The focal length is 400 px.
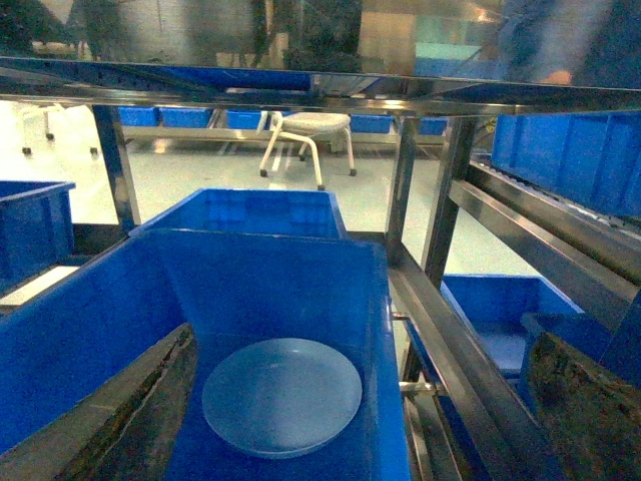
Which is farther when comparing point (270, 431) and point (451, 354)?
point (451, 354)

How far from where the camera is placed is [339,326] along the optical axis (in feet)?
1.907

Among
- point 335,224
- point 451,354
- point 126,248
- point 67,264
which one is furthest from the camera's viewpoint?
point 67,264

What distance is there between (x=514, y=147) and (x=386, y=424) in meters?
0.822

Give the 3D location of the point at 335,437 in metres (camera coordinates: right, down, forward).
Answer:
(0.008, 0.196, 0.417)

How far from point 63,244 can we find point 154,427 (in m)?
1.064

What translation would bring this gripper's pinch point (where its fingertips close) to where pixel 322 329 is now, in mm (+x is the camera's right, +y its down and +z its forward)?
(-16, 94, 485)

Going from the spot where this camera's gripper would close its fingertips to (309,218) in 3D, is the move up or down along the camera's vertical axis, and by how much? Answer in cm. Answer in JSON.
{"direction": "up", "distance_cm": 9.8}

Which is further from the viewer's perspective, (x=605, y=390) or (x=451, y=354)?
(x=451, y=354)

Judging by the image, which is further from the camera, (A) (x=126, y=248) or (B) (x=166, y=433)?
(A) (x=126, y=248)

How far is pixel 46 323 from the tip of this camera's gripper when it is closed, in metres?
0.382

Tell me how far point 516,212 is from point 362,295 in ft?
1.095

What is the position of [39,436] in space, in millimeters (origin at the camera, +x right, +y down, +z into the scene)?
(-47, 30, 65)

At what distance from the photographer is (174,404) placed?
8.7 cm

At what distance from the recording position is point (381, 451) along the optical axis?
23.4 centimetres

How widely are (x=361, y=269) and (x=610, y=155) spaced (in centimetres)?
42.3

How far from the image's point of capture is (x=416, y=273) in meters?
0.857

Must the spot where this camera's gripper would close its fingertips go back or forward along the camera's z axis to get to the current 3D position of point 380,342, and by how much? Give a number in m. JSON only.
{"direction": "forward", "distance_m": 0.230}

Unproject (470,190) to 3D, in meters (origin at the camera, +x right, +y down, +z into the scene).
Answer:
(0.291, -0.119, 0.816)

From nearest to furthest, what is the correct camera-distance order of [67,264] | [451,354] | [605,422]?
[605,422]
[451,354]
[67,264]

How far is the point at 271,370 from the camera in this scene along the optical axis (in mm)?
523

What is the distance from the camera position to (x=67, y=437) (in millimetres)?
64

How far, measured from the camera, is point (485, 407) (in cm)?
51.0

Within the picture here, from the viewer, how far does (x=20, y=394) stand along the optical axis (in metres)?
0.345

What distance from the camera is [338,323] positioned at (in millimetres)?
579

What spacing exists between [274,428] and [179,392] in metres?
0.393

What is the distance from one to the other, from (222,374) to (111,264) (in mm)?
187
